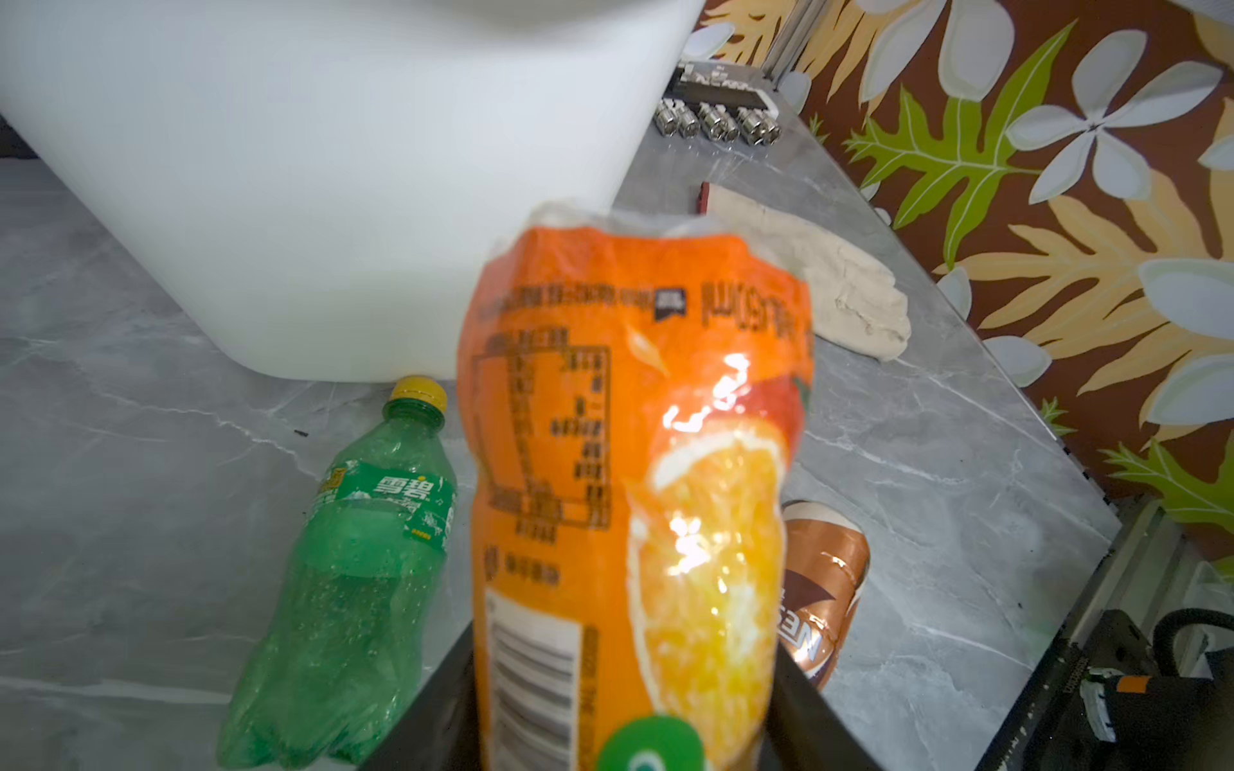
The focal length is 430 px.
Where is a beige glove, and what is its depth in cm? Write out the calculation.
Position in the image: (858, 301)
Opposite edges: (699, 205), (909, 335)
Size in pixels = √((909 − 699)² + (335 − 205)²) = 247 px
Physical size ≈ 24.6 cm
Depth = focal length × physical size / size in pixels = 430 × 24.6 / 247 = 42.8 cm
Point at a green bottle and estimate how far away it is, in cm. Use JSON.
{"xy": [323, 697], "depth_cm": 15.0}
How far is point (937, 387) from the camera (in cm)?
45.1
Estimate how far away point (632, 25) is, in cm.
11.6
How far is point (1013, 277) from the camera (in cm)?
54.2
